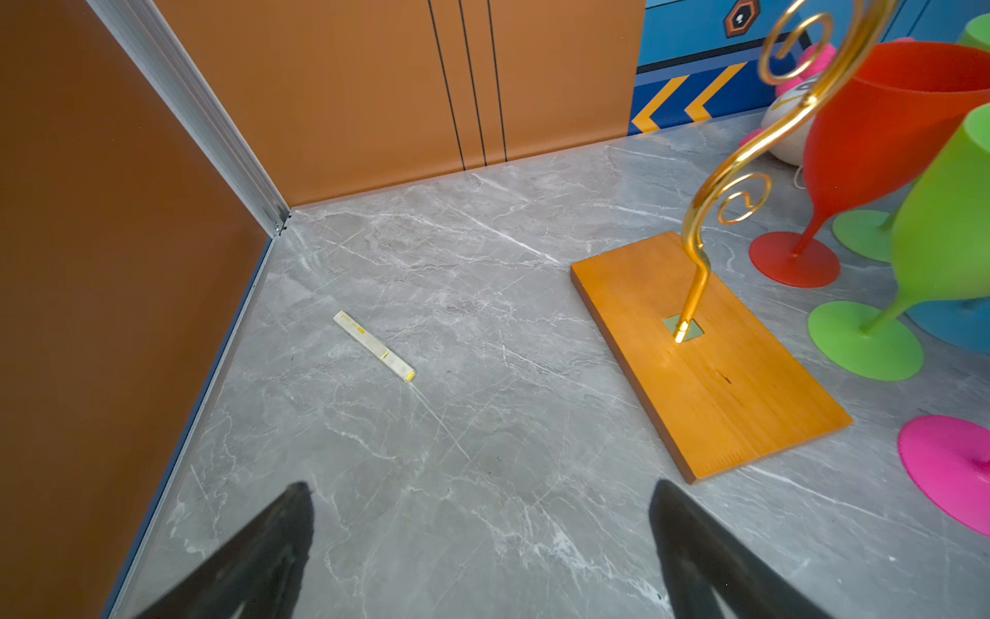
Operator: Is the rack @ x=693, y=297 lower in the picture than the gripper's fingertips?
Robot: no
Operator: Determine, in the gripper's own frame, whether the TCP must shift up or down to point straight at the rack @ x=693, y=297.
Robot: down
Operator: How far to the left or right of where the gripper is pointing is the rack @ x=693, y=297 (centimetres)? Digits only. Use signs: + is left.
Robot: -17.2
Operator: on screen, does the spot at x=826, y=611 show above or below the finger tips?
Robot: below
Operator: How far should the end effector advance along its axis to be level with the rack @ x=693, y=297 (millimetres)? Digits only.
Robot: 187
